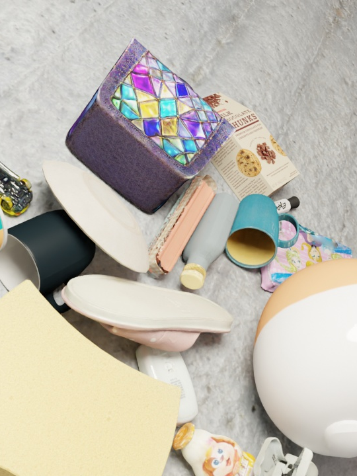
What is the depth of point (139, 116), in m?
0.848
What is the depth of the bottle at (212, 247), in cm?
89.5
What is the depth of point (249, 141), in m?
1.021
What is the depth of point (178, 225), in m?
0.854
